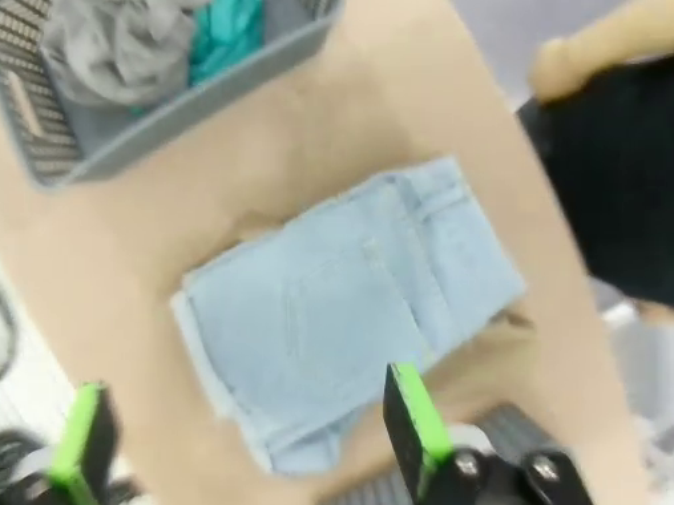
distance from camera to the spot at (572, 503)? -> 7.9 centimeters.
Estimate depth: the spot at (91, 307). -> 45.9 centimeters.
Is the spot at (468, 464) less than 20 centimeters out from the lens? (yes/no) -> Yes.
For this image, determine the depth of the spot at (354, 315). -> 38.6 centimeters.
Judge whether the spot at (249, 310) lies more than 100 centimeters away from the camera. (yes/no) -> No.
